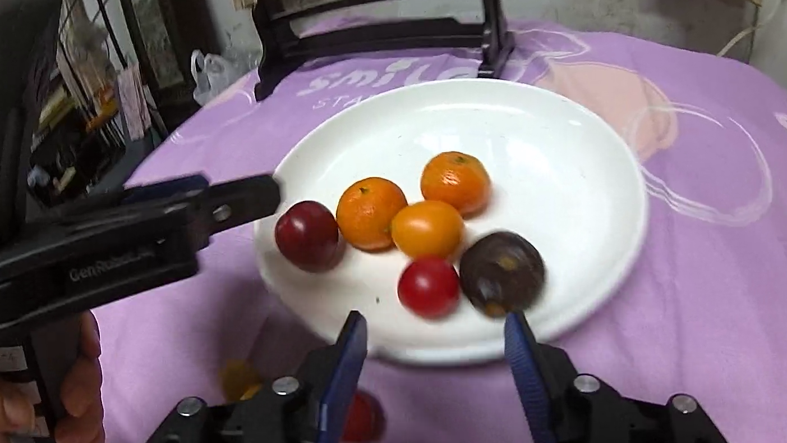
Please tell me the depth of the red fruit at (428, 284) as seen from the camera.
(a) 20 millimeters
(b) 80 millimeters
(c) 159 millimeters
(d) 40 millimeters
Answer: c
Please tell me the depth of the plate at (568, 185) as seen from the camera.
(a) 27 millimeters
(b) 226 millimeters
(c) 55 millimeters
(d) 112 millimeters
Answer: b
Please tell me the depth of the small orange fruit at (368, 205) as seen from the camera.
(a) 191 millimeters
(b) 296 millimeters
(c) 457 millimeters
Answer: a
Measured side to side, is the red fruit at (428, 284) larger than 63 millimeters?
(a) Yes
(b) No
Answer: b
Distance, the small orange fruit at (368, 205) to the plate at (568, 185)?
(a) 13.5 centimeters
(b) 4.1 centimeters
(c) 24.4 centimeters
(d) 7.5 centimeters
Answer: a
